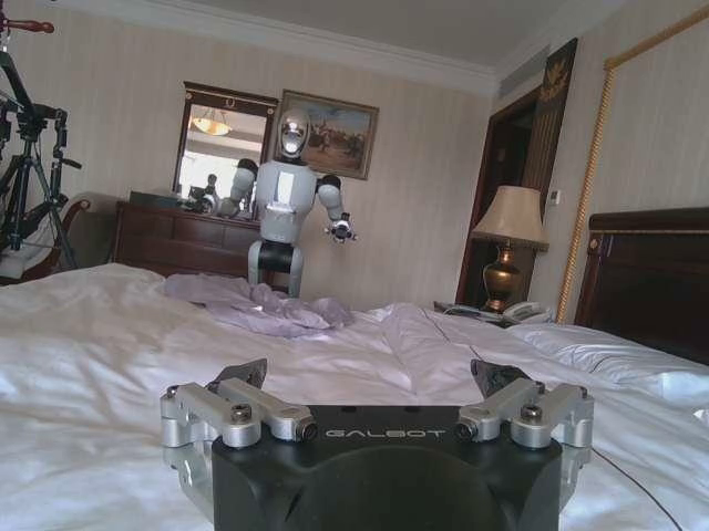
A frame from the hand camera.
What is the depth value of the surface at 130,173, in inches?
134.6 inches

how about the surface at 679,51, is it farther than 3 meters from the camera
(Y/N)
N

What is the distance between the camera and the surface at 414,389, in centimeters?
86.0 centimeters

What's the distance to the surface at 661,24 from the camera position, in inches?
73.5 inches

